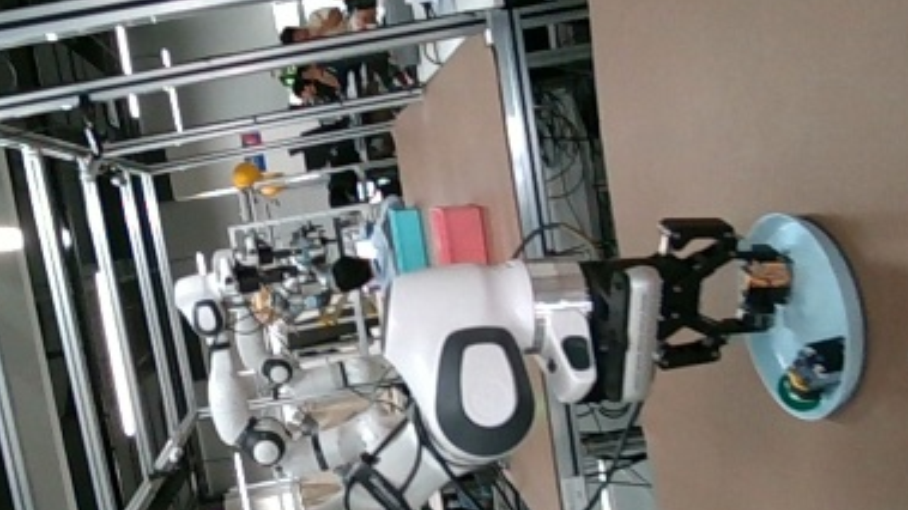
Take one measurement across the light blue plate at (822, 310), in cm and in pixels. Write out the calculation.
Physical size ≈ 17.7 cm
Edges: (803, 219), (803, 417)
Apparent size = 417 − 219 = 198 px
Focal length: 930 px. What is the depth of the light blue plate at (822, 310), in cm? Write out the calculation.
Depth = focal length × physical size ÷ apparent size = 930 × 17.7 ÷ 198 = 83.1 cm
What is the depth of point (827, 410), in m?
0.778
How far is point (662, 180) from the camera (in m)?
1.114
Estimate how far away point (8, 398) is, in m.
2.014
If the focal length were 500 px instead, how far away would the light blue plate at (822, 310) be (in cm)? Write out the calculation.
Depth = focal length × physical size ÷ apparent size = 500 × 17.7 ÷ 198 = 44.7 cm
